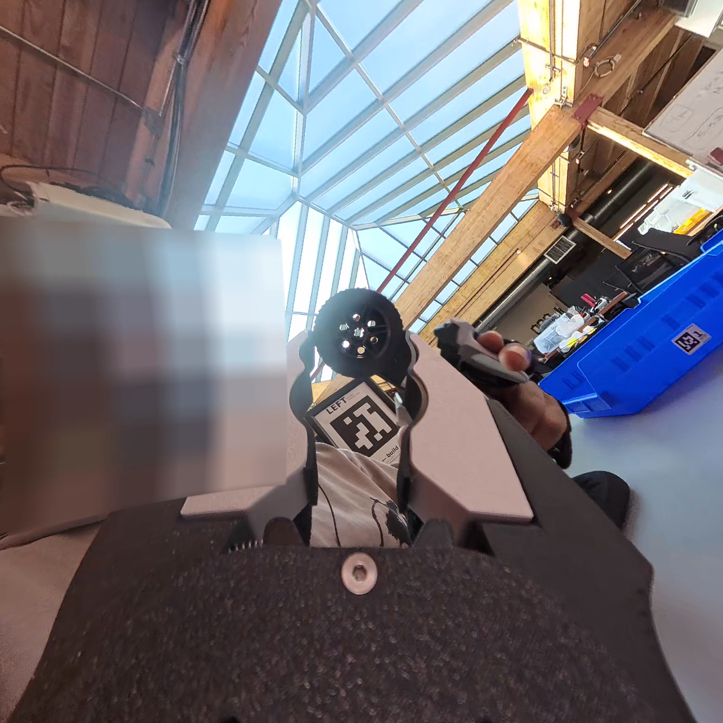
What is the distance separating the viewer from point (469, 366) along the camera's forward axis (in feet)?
0.668

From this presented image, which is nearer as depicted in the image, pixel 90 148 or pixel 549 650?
pixel 549 650

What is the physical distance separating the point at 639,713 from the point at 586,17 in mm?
6009

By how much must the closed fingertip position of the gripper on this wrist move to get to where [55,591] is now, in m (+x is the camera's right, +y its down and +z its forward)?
(-0.190, 0.157, 0.036)

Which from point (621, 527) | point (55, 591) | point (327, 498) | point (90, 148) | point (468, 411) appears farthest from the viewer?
point (90, 148)

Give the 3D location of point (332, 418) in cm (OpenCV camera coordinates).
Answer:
(-8.6, 16.8, 89.7)

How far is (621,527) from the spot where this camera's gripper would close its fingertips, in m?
0.290

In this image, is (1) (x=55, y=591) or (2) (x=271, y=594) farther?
(1) (x=55, y=591)

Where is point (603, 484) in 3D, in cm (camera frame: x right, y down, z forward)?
(24.0, 12.2, 30.1)

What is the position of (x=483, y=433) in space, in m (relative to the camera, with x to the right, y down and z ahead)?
(0.033, 0.019, 0.081)

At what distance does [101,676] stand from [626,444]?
0.513 meters

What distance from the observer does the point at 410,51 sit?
4112 millimetres

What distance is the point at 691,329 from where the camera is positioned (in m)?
0.439

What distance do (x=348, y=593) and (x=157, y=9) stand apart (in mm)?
3141

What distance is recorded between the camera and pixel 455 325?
172 millimetres

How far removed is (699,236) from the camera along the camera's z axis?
7.787 ft

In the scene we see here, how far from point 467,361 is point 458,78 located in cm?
651.9

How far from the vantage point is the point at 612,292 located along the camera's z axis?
482.0cm

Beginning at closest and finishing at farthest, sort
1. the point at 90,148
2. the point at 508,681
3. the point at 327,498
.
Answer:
the point at 508,681, the point at 327,498, the point at 90,148

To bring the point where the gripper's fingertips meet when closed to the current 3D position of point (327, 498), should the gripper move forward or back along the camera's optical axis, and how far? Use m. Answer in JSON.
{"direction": "forward", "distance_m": 0.183}

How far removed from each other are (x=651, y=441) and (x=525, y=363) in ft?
1.015

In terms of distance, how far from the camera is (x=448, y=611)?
4.5cm

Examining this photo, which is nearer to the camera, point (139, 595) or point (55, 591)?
point (139, 595)

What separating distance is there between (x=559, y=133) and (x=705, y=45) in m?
2.581

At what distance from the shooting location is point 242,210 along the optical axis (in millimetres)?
4369

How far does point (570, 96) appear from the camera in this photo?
438.5 centimetres

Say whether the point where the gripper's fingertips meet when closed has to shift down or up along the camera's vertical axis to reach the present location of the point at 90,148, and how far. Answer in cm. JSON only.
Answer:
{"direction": "up", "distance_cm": 149.9}
